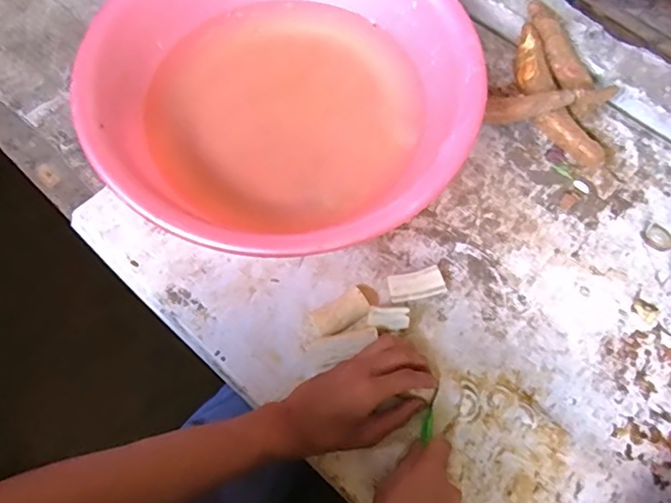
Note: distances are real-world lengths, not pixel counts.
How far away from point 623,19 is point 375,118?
3.840ft

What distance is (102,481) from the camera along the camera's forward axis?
1.130ft

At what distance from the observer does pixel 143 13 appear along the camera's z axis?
610 millimetres

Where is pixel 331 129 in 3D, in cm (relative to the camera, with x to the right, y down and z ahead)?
(-0.5, -14.6, 63.3)

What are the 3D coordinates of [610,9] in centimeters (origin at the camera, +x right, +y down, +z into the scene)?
(73.7, -65.1, 143.3)

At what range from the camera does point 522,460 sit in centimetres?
52.1

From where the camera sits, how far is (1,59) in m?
0.686

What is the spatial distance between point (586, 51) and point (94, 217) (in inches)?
25.29

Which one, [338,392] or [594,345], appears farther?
[594,345]

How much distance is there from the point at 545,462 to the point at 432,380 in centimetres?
13.0

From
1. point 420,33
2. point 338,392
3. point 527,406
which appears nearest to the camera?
point 338,392

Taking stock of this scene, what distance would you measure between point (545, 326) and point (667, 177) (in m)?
0.244

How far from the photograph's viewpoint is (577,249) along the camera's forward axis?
1.971ft

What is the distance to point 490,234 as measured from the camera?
1.985 feet

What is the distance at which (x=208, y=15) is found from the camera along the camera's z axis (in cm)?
65.5

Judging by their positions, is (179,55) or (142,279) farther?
(179,55)

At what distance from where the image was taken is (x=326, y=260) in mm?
587

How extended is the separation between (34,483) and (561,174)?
589 mm

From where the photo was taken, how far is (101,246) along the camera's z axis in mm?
597

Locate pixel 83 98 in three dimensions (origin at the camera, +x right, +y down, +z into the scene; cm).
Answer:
(-25.5, -15.5, 52.9)

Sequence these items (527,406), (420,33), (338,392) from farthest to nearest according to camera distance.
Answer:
(420,33) > (527,406) > (338,392)

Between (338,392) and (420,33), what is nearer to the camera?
(338,392)

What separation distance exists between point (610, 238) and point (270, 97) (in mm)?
425
